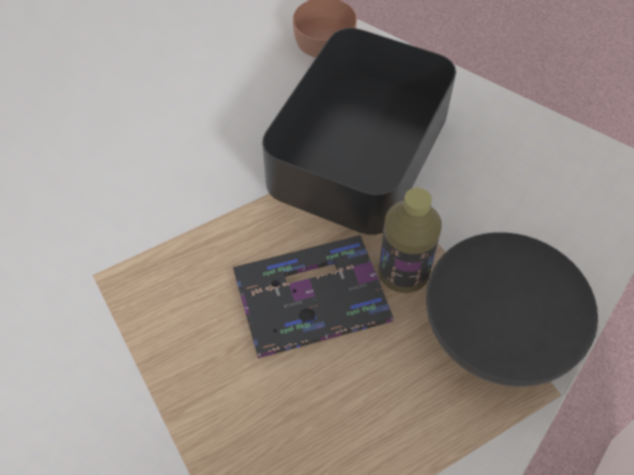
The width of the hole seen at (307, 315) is 0.021 meters.
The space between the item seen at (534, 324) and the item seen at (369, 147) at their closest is 0.093 meters.
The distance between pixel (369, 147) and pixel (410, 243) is 0.261 meters.
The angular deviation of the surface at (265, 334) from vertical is 90 deg.
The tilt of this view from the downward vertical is 33 deg.
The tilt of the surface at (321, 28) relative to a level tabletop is 0 deg.
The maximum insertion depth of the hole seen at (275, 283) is 0.007 meters.
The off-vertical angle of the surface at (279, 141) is 0 deg.
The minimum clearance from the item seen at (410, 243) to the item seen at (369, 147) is 0.030 meters.
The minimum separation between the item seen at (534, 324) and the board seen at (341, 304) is 0.044 meters.
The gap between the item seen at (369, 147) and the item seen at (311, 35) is 0.034 meters.
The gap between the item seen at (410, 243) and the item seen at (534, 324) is 0.006 meters.
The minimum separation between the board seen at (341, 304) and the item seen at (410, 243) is 0.006 meters.
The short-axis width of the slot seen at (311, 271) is 0.017 meters.
